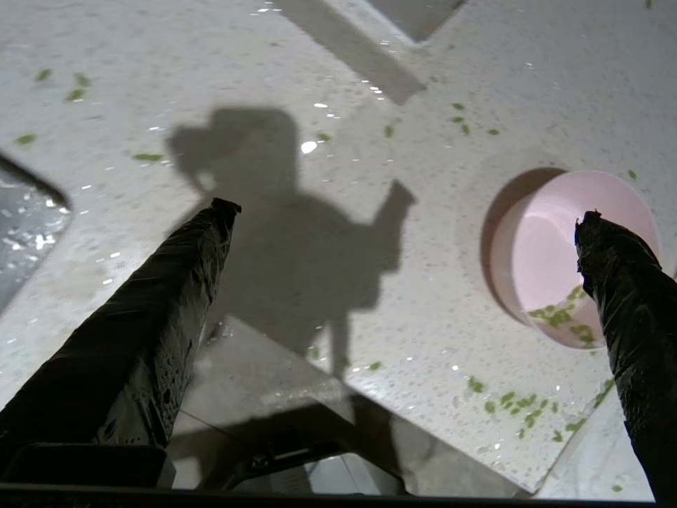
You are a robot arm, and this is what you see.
**Question:** How far is point (481, 391) located from point (252, 363)? [millimetres] Reply in plain English.
**Answer:** 181 millimeters

**Question:** How far is point (186, 23) located from point (625, 29)? [millimetres] Reply in plain English.
**Answer:** 392 millimeters

**Question:** How far is point (238, 194) located from point (550, 479)? [millimetres] Reply in plain English.
**Answer:** 336 millimeters

**Question:** distance camera point (186, 23)
[millimetres] Reply in plain English.
**Answer:** The camera is 303 millimeters from point (186, 23).

